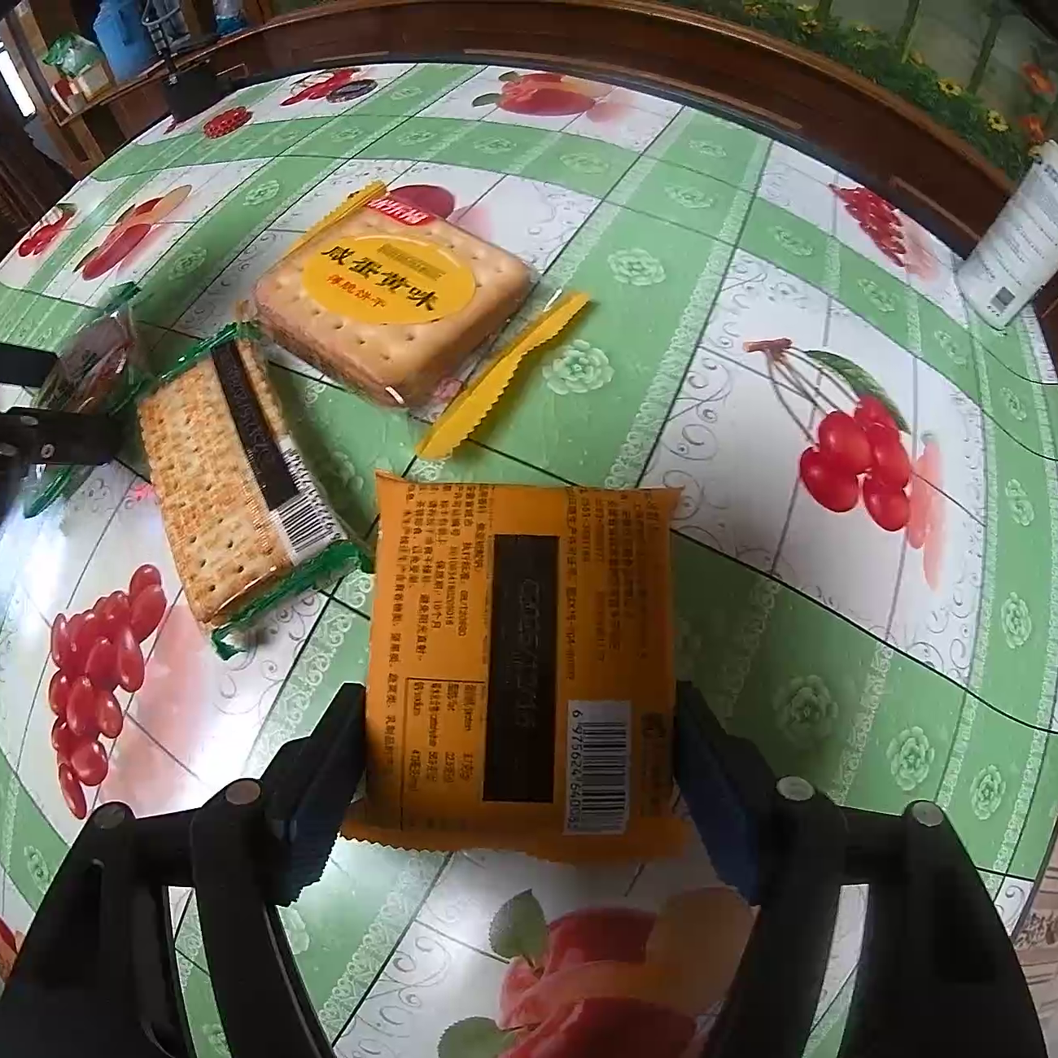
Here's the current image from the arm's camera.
### Would you say the orange snack pack seen at x=525, y=643 is narrower than 4 centimetres?
no

### Along the horizontal axis of the image, is the orange snack pack seen at x=525, y=643 left or right of the green-edged rectangular cracker pack seen at x=226, y=472?
right

### The green-edged rectangular cracker pack seen at x=226, y=472 is where the square yellow-label biscuit pack seen at x=395, y=304 has to end up. Which way does it move, left or right?
left

### Ignoring left and right, is the orange snack pack seen at x=525, y=643 up or down from the green-edged rectangular cracker pack seen at x=226, y=472 in the picture?
down

### To reach the orange snack pack seen at x=525, y=643, which vertical direction in the picture must the square yellow-label biscuit pack seen at x=395, y=304 travel?
down

